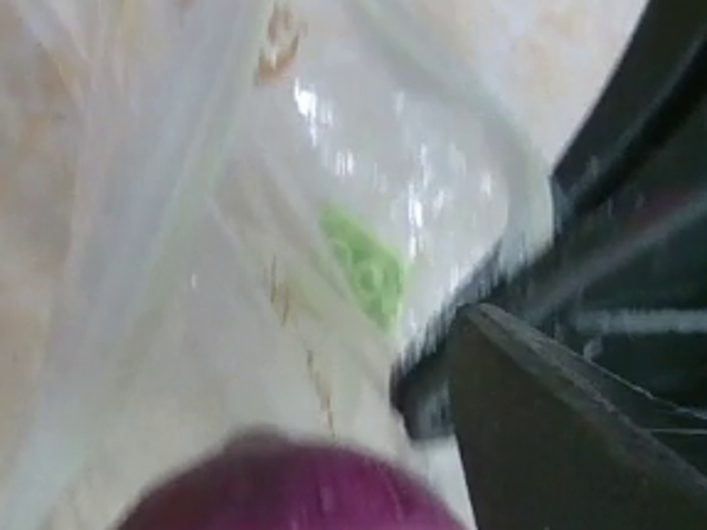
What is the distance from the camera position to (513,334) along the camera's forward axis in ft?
0.442

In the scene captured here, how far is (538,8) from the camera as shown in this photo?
1.763 feet

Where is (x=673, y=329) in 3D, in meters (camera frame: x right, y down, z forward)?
(0.057, 0.011, 0.210)

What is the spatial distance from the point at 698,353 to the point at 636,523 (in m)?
0.126

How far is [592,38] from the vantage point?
0.556 m

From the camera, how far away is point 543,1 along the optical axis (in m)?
0.540

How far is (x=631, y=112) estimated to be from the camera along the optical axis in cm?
20.5

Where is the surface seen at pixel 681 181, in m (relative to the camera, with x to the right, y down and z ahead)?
(0.054, -0.015, 0.193)

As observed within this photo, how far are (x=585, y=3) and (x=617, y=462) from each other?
491mm

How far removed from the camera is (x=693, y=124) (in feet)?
0.639

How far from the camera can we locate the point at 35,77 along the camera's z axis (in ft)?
1.213

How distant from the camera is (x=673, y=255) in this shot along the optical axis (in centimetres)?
20.3

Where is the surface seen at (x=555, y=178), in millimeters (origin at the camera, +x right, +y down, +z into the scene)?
(36, -16, 210)

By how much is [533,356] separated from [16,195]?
0.271 metres

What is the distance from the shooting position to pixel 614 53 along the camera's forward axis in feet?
1.853
